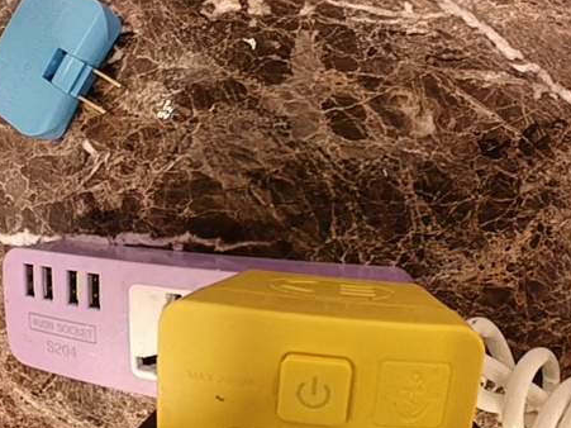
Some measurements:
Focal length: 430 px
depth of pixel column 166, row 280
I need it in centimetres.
Its depth is about 13.5 centimetres.
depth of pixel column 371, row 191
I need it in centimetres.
Its depth is about 15.5 centimetres.
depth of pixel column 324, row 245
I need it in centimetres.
Its depth is about 15.8 centimetres.
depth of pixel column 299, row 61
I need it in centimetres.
Its depth is about 15.7 centimetres.
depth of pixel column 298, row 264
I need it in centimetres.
Its depth is about 15.8 centimetres.
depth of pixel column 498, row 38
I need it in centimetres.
Its depth is about 14.6 centimetres.
